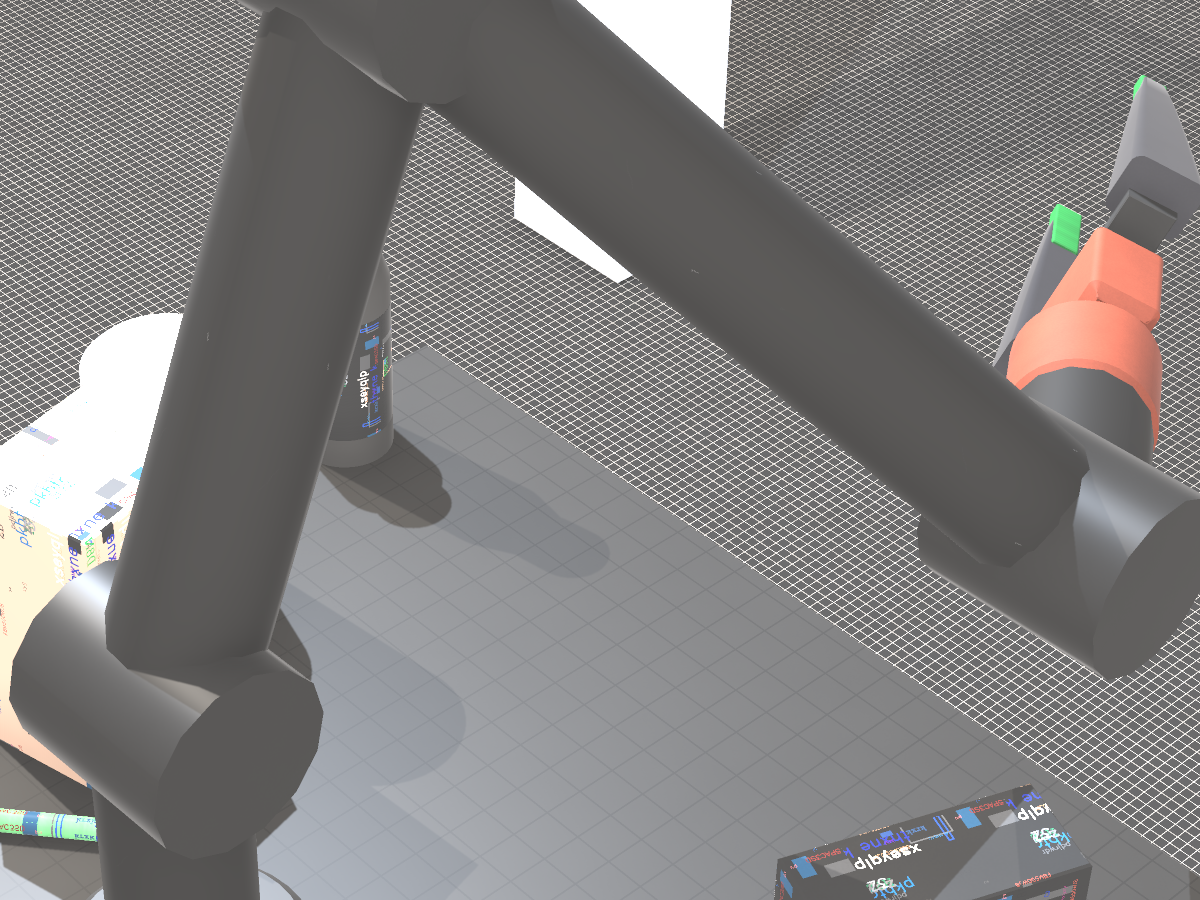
> Does the camera see the spot at x=909, y=511 at a greater distance than the spot at x=800, y=321?
Yes.
> Quick one: depth of the spot at x=444, y=134? No need to be exact. Answer in a sentence.
The spot at x=444, y=134 sits about 3.2 meters away.
> I want to know how far the spot at x=385, y=648 is from the camera. No need to be exact. Tell me briefly.
Approximately 1.2 meters.
> Which has more distance from the camera: the spot at x=934, y=183 or the spot at x=277, y=678? Answer in a sentence.
I'd go with the spot at x=934, y=183.
> The spot at x=652, y=45 is how far from the camera? No need to be exact. Tell me briefly.
Approximately 2.9 meters.
